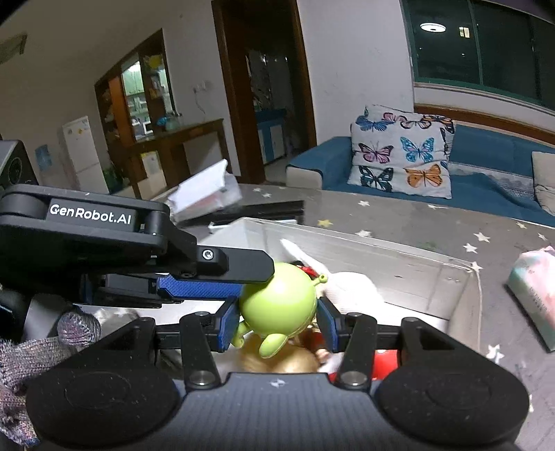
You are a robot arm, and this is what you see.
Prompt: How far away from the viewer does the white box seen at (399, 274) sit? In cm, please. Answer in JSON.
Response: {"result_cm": 23.5}

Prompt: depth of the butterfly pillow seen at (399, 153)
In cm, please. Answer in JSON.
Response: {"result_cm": 130.5}

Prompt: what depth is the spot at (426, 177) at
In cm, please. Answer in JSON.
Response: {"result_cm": 121.3}

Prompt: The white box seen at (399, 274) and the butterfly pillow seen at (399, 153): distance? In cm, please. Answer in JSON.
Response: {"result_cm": 133.0}

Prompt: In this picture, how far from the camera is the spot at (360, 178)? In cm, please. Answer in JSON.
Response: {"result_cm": 139.7}

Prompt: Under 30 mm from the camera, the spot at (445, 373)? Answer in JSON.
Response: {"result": false}

